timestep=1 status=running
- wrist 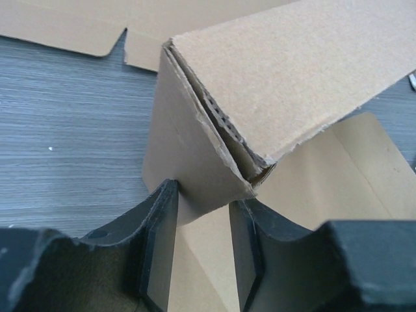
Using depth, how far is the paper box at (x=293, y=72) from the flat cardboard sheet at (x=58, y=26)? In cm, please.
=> 28.4 centimetres
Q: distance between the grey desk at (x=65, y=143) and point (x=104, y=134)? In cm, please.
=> 3.6 centimetres
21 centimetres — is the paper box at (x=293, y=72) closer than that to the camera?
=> yes
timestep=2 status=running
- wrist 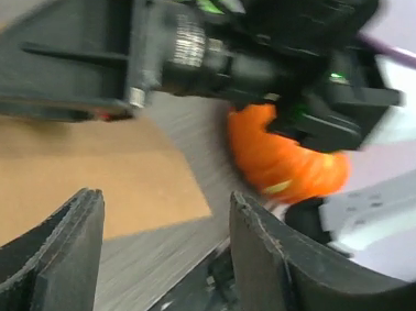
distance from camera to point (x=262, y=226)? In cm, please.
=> 10.5 centimetres
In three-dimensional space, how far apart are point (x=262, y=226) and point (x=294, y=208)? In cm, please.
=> 48.9 centimetres
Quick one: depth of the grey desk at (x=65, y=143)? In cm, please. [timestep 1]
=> 24.0 centimetres
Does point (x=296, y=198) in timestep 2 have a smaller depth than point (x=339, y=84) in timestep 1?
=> no
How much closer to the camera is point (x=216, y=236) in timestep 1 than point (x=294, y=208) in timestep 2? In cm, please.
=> 32.6 centimetres
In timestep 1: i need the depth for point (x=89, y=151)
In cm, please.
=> 24.5 centimetres
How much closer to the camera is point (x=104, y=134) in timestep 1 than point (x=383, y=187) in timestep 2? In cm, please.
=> 25.0 centimetres
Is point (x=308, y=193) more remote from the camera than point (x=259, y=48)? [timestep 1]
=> yes
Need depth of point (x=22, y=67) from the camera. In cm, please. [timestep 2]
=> 18.4 centimetres
